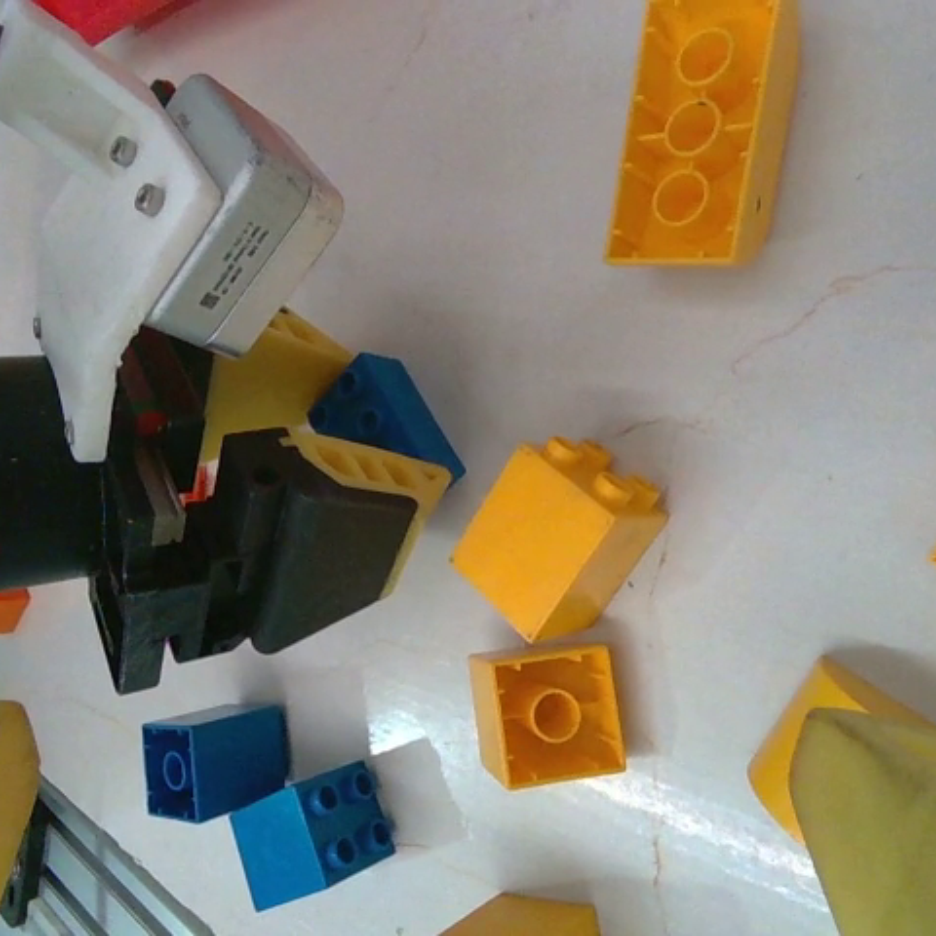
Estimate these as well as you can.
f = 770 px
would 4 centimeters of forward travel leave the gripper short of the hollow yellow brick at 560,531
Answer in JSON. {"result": true}
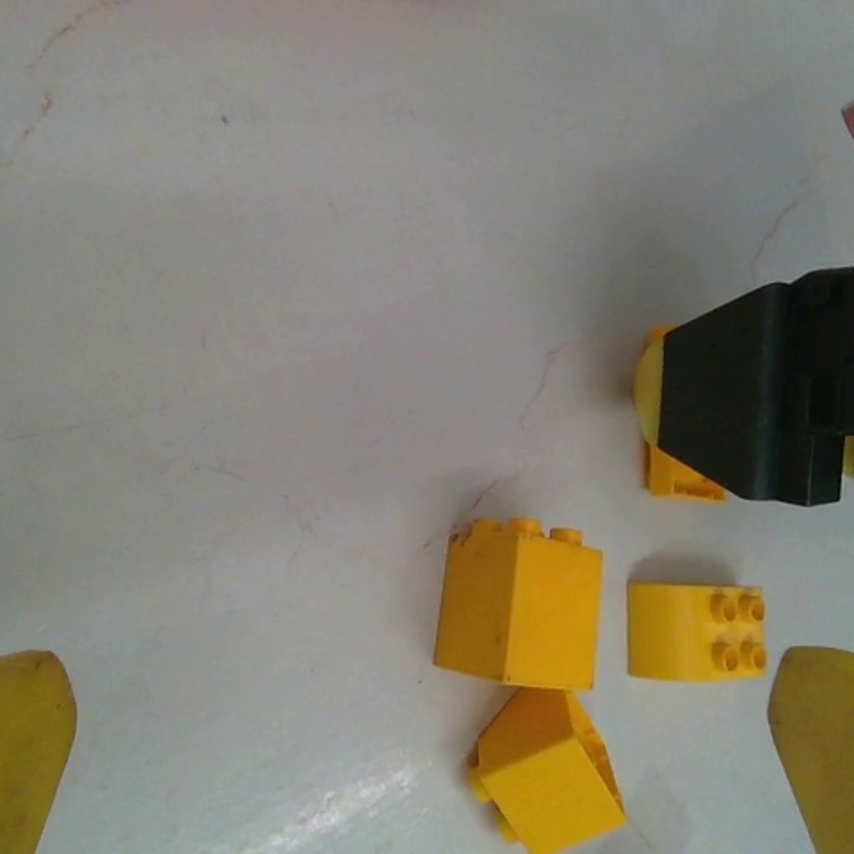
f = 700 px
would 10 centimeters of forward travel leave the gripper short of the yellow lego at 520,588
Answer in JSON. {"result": false}
